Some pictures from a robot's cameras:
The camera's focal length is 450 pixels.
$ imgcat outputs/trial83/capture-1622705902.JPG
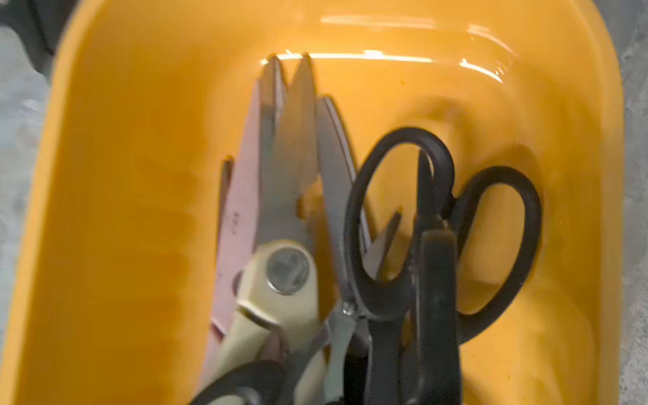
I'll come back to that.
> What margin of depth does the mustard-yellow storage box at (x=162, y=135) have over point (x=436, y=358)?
Roughly 9.0 centimetres
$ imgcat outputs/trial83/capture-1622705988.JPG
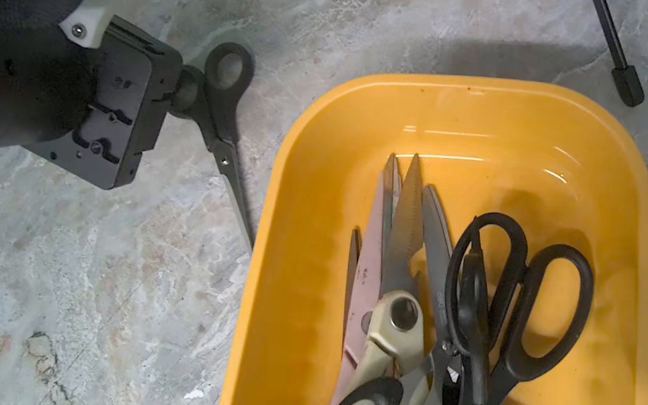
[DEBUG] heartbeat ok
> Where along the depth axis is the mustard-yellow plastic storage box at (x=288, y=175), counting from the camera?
Roughly 21.8 centimetres
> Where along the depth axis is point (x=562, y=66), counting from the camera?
Roughly 23.8 centimetres
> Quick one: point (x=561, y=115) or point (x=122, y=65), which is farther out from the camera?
Point (x=122, y=65)
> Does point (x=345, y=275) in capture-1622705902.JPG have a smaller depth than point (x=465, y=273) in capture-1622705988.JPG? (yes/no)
Yes
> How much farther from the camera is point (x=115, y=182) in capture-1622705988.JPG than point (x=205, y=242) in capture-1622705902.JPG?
5.8 centimetres
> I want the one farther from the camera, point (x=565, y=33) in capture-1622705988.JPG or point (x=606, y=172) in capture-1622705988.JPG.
Point (x=565, y=33) in capture-1622705988.JPG
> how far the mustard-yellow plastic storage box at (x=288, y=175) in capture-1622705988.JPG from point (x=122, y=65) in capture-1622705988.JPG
Roughly 9.8 centimetres
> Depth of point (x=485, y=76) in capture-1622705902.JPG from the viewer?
Roughly 17.5 centimetres
